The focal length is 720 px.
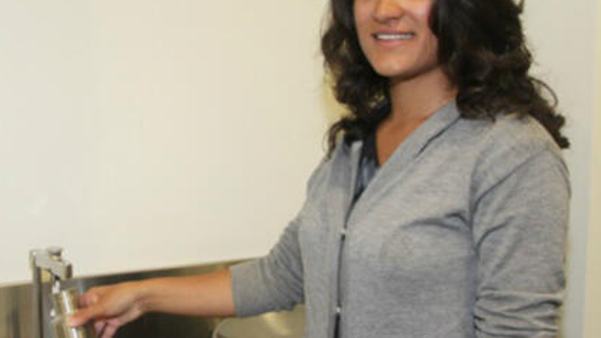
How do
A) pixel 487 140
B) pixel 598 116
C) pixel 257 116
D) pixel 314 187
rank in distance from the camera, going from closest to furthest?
pixel 487 140
pixel 314 187
pixel 598 116
pixel 257 116

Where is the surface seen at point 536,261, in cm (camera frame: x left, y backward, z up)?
(-27, -89, -11)

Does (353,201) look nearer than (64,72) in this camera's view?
Yes

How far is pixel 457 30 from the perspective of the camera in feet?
3.19

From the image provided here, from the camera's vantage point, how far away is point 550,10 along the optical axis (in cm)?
150

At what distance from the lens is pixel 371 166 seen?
1.09 metres

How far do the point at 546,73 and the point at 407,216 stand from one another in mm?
716

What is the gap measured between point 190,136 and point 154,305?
17.6 inches

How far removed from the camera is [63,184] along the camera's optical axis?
4.87 feet

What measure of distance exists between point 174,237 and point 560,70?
2.85ft

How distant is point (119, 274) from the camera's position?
4.99ft

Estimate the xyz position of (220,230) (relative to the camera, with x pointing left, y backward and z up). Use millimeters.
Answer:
(188, -1673, -144)

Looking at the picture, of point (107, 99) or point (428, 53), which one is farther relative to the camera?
point (107, 99)

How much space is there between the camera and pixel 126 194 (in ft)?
5.09

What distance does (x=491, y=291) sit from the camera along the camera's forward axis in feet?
2.98

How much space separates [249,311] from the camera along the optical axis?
4.19 feet

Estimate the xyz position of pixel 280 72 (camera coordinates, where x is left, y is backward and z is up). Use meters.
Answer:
(0.05, -1.71, 0.23)

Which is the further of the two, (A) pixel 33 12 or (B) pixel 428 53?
(A) pixel 33 12

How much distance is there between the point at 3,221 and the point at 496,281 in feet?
3.27

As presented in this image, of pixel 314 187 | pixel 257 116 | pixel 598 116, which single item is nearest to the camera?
pixel 314 187

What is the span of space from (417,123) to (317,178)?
18cm

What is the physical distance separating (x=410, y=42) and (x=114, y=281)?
33.7 inches

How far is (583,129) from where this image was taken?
1.44 m
